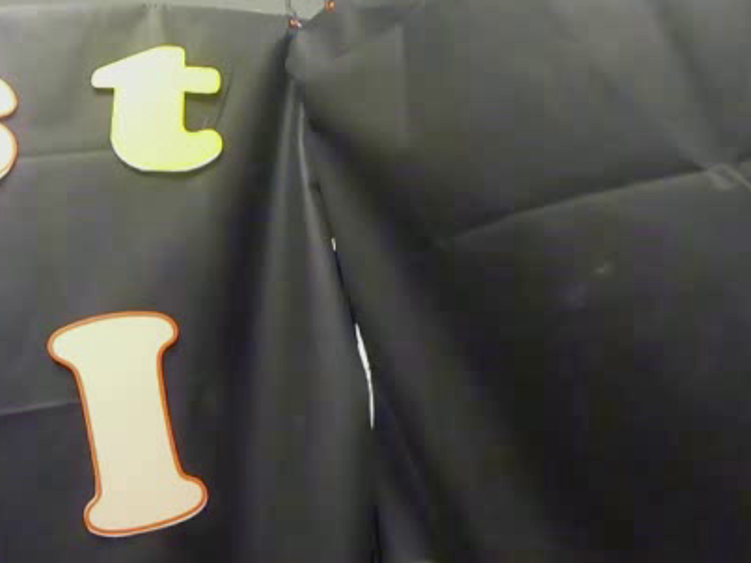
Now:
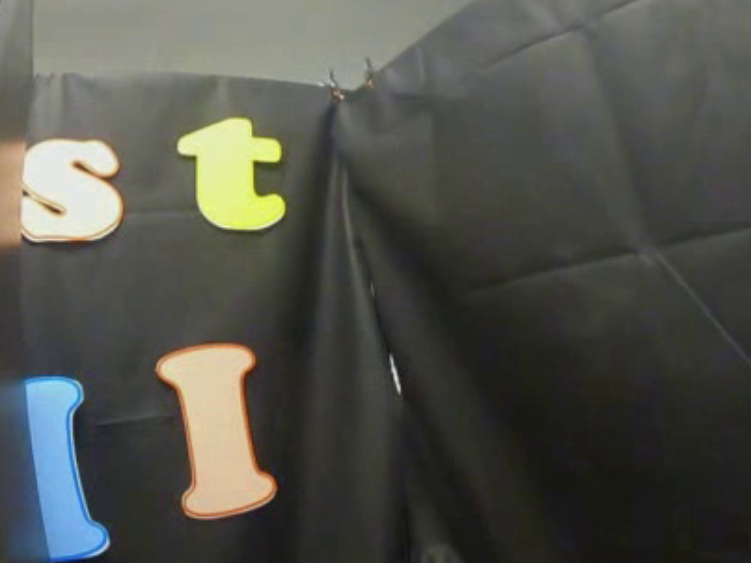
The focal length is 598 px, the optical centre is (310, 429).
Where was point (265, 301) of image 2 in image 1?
[194, 259]
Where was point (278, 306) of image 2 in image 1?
[212, 266]
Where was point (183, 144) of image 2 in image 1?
[99, 76]
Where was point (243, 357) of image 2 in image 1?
[161, 328]
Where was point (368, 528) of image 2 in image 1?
[324, 546]
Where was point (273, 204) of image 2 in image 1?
[207, 141]
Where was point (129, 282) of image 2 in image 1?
[20, 241]
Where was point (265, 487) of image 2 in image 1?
[193, 494]
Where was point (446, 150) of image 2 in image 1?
[421, 59]
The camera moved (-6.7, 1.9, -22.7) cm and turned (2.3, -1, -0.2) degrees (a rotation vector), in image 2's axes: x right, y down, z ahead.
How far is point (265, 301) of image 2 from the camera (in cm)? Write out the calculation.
Same point in image 1: (194, 259)
Lens distortion: too large to triangulate
Depth ≈ 102.2 cm
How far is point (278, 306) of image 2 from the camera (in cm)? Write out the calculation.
Same point in image 1: (212, 266)
Lens distortion: too large to triangulate
Depth ≈ 103.4 cm
